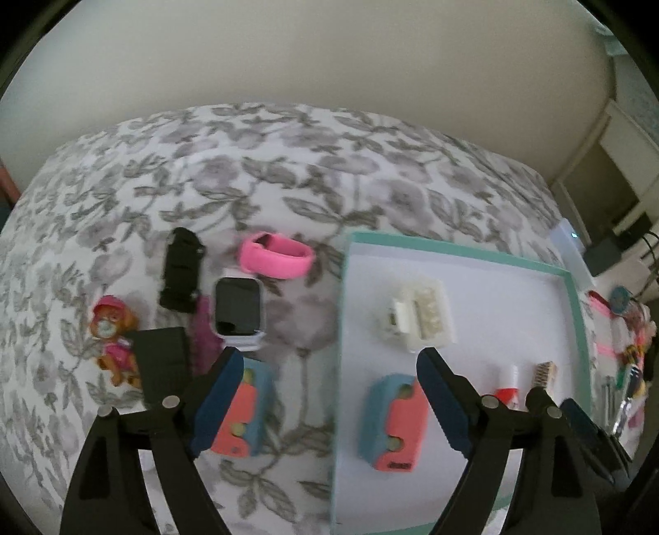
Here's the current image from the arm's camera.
- Camera distance of pixel x=299, y=377 in centimetres?
= 17.5
- Camera distance of the floral bedspread at x=247, y=165 in centimetres?
= 25.6
- Camera distance of pixel x=400, y=73 in centimetres?
= 30.0
- Camera distance of pixel x=314, y=231 in centimetres?
= 22.7
- Camera distance of pixel x=234, y=262 in centimetres?
= 21.0
- Camera distance of pixel x=476, y=418 in centimetres?
= 6.3
- Who's closer to the camera, pixel x=452, y=340 or pixel x=164, y=383?
= pixel x=164, y=383
